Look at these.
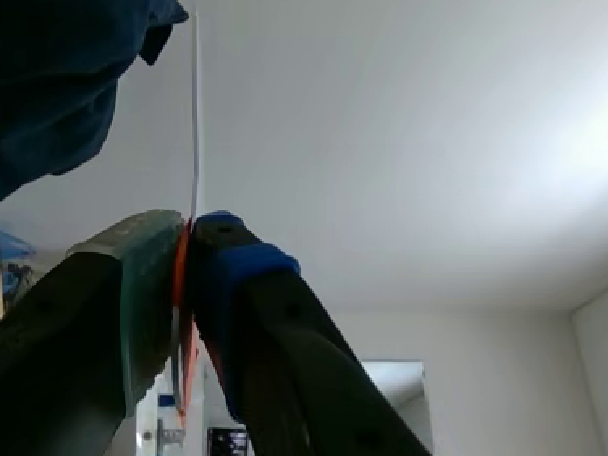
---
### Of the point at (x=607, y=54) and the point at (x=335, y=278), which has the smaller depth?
the point at (x=607, y=54)

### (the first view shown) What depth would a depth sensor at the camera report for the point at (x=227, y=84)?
1.38 metres

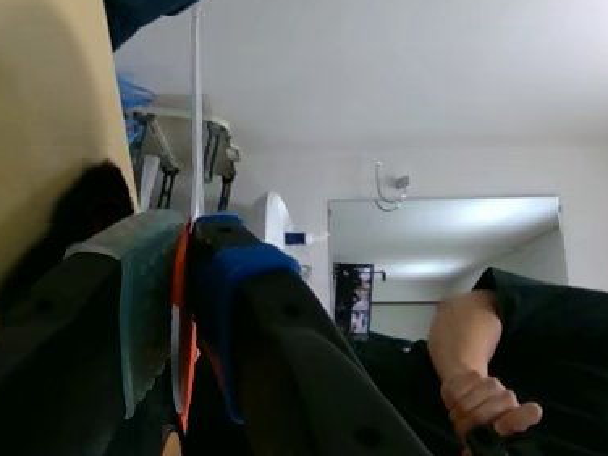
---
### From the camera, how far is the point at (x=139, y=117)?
2.05 metres

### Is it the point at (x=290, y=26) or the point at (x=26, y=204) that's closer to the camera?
the point at (x=26, y=204)

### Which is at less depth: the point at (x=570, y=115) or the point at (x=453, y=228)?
the point at (x=570, y=115)

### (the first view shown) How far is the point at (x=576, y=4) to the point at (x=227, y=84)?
0.70 metres

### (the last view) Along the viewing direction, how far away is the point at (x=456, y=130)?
2.48 metres

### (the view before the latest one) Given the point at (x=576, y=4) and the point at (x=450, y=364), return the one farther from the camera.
the point at (x=450, y=364)

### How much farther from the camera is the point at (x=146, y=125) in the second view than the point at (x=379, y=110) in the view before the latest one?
0.61 metres

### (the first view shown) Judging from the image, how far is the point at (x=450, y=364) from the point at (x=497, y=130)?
1.46 metres

